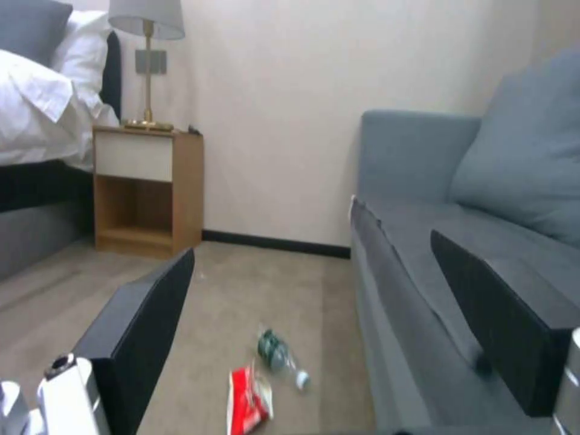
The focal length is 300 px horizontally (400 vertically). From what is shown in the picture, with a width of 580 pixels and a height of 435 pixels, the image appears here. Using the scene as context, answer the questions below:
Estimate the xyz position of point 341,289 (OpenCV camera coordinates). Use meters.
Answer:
(0.211, 0.236, 1.236)

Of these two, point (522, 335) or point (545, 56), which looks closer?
point (522, 335)

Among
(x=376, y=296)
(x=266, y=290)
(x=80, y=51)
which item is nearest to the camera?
(x=376, y=296)

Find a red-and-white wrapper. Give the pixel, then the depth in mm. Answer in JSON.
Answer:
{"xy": [249, 405], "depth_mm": 619}

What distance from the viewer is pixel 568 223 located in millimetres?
683

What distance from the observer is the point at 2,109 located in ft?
3.163

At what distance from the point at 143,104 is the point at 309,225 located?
103.2cm

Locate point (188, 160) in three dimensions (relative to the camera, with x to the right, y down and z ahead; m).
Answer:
(-0.489, -0.194, 1.423)

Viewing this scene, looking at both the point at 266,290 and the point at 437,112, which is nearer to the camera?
the point at 266,290

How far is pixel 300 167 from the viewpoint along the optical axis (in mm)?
1562

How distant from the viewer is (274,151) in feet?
5.146

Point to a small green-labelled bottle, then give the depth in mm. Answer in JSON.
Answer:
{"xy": [279, 357], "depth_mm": 734}

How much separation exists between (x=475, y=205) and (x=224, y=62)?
1.253 metres

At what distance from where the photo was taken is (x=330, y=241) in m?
1.594

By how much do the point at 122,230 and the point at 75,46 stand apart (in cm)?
69.8

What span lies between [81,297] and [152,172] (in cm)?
47.6

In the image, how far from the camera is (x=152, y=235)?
1.406 m

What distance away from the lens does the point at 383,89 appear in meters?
1.463

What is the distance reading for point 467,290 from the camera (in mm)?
105
